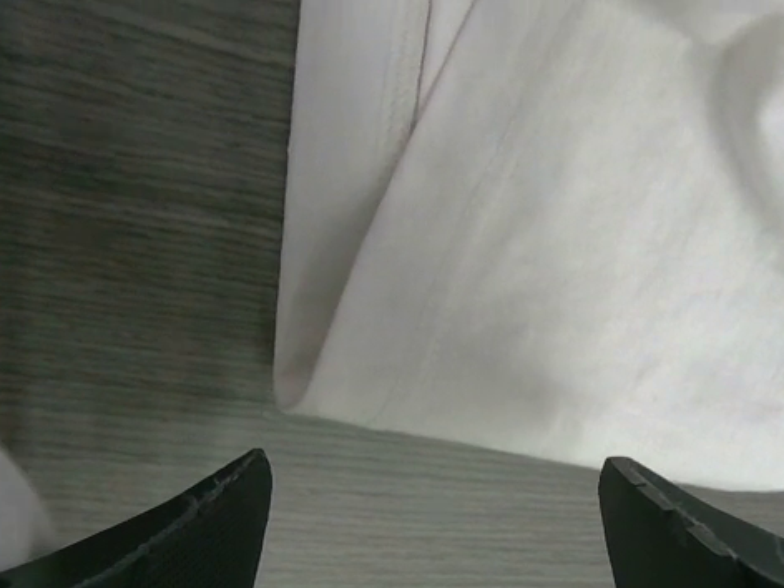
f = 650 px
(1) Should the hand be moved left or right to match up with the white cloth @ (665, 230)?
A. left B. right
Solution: B
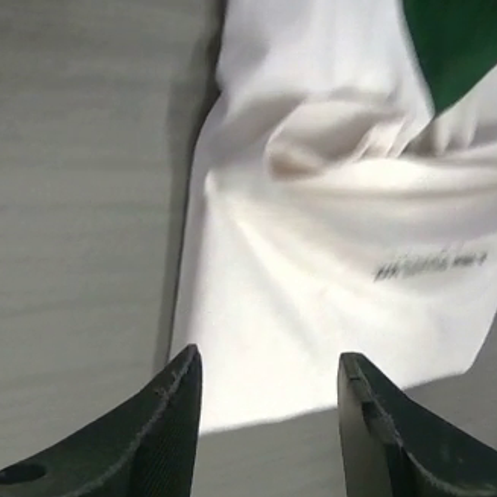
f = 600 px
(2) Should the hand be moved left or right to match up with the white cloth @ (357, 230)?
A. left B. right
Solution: B
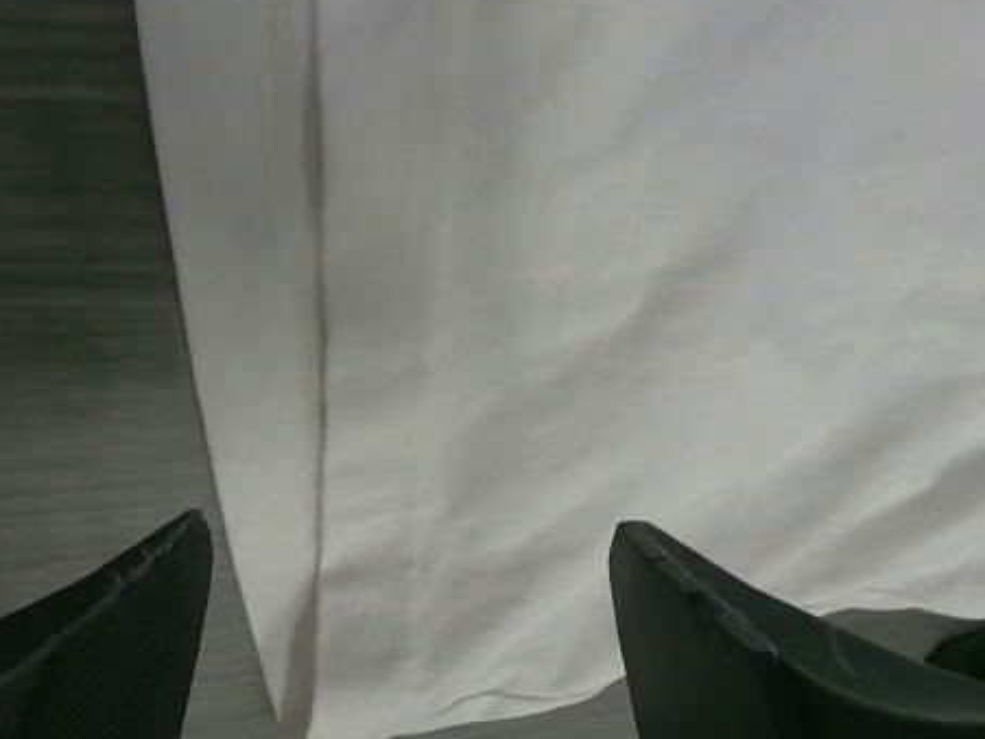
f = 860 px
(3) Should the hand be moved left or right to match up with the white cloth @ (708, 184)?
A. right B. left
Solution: A
